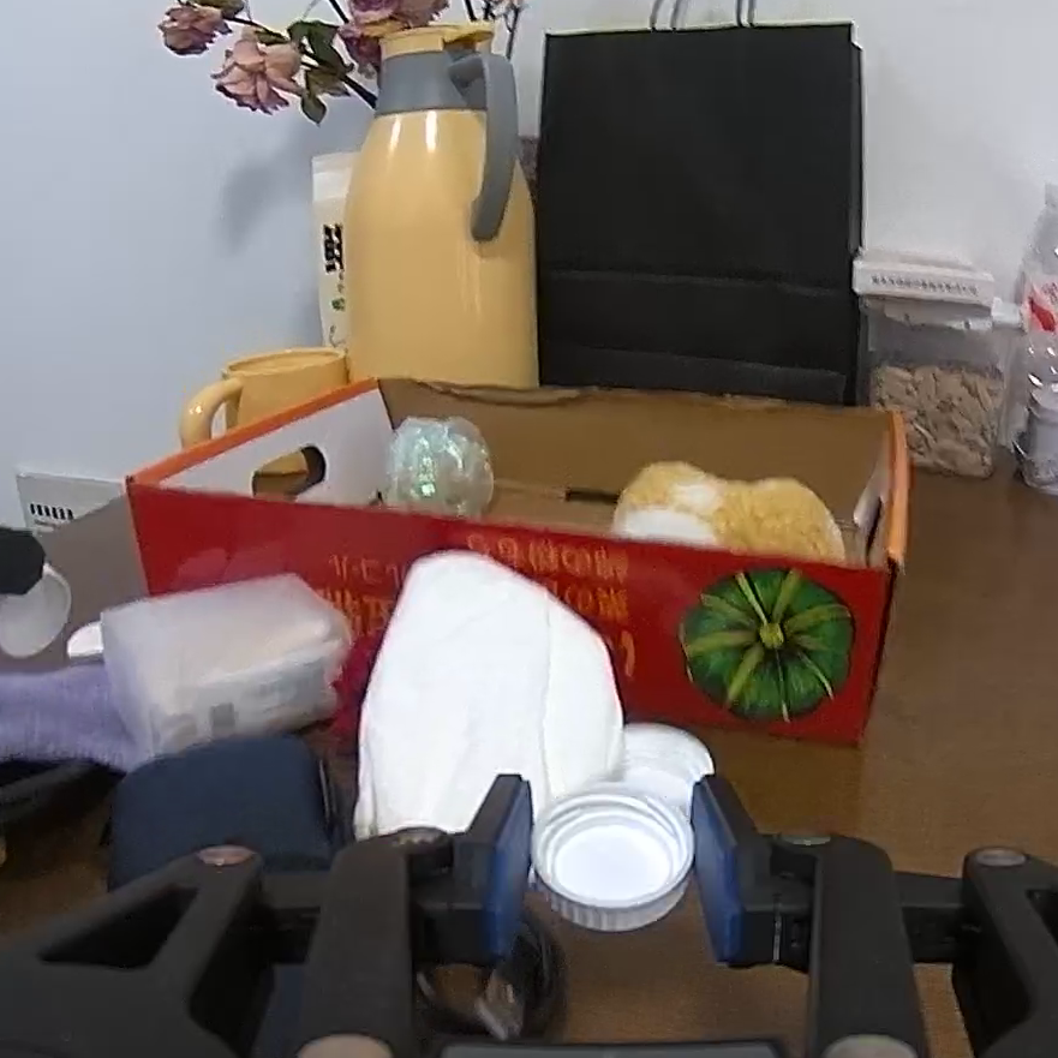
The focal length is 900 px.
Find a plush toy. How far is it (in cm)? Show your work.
Position in the image: (679, 503)
Endpoints: (621, 495), (837, 524)
Span in the image = sqrt((837 - 621)^2 + (524 - 495)^2) = 218 px
Actual span ≈ 9.7 cm
Depth = focal length * actual span / span in the image = 900 * 9.7 / 218 = 40.0 cm
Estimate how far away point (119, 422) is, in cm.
107.8
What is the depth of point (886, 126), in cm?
65.0
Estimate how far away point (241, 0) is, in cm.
63.7
